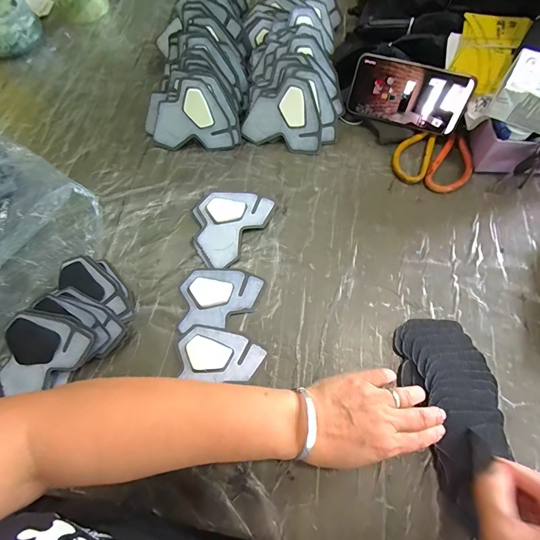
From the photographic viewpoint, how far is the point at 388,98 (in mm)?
461

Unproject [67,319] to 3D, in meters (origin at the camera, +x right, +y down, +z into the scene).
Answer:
(-0.234, 0.057, 0.368)

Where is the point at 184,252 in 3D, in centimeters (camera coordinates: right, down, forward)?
(-11.8, -2.5, 44.0)

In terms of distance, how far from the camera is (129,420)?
238 mm

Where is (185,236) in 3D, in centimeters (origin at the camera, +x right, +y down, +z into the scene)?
(-12.0, -4.7, 45.3)

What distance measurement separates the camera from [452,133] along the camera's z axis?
464 mm

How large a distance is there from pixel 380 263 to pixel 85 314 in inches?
14.59

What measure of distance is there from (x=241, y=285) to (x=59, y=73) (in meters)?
0.566

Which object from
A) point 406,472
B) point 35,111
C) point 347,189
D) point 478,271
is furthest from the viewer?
point 35,111

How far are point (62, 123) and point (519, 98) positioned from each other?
672 millimetres

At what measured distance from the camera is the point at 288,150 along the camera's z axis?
505 millimetres

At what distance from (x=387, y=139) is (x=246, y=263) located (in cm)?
28.3

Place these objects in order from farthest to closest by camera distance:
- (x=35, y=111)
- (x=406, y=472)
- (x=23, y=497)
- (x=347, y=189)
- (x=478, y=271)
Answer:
(x=35, y=111), (x=347, y=189), (x=478, y=271), (x=406, y=472), (x=23, y=497)

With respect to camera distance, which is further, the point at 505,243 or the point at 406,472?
the point at 505,243

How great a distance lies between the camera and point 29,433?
0.685 ft

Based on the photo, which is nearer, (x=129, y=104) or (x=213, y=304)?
(x=213, y=304)

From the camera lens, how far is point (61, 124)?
556 millimetres

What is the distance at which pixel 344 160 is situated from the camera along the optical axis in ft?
1.583

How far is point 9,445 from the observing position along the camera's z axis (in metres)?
0.202

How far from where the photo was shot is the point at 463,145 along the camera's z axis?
45.6 centimetres

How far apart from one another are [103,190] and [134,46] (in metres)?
0.361

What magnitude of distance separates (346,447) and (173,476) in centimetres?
18.9

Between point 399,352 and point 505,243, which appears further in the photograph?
point 505,243
